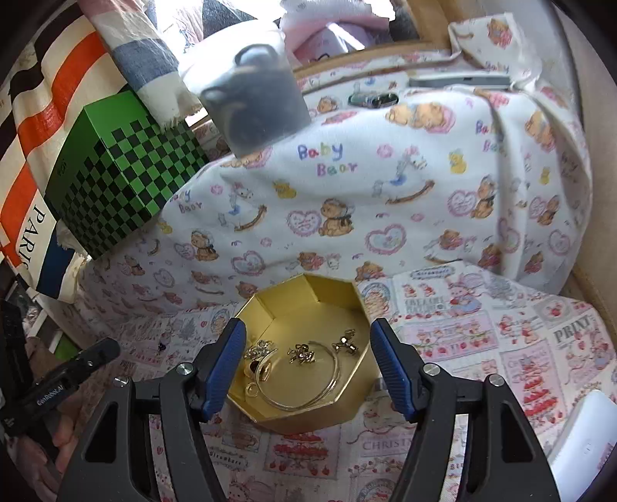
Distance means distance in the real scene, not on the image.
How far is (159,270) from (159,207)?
0.106 m

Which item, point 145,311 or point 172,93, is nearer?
point 172,93

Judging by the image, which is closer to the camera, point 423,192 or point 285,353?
point 423,192

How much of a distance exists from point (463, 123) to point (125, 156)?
26.9 cm

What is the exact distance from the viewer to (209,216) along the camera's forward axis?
197 mm

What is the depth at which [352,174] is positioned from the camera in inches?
6.08

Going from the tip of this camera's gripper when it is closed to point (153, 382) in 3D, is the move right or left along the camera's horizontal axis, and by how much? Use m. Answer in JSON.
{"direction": "left", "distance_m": 0.060}

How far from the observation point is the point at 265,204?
0.610 ft

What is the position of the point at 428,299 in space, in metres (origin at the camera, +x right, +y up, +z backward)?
(0.101, -0.033, -0.180)

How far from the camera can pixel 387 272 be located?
0.719 ft

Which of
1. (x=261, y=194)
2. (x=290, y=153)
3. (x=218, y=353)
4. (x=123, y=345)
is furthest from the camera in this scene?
(x=123, y=345)

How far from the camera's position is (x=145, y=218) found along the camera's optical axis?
0.579ft

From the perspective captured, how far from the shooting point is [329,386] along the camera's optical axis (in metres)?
0.154

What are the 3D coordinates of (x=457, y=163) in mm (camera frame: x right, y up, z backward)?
(108, 70, -136)

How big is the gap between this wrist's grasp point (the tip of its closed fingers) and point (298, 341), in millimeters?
77

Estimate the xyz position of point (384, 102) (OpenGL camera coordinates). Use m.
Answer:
(0.054, 0.113, -0.136)

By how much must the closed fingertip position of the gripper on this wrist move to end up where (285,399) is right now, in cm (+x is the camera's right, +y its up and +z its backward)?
(-1.9, -6.9, -2.9)

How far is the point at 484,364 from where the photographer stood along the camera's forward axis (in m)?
0.119

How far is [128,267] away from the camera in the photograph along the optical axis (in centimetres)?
25.7

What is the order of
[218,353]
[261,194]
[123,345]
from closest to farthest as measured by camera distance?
[218,353] → [261,194] → [123,345]

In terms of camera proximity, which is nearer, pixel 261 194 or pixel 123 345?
pixel 261 194

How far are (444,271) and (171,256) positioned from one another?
28.7 cm

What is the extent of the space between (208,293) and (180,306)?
69 millimetres

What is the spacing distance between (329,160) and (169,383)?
0.153 m

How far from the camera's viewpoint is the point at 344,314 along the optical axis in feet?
0.663

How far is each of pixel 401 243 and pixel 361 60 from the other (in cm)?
21.2

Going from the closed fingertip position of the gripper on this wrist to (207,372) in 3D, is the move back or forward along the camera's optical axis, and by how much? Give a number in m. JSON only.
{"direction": "back", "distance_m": 0.055}
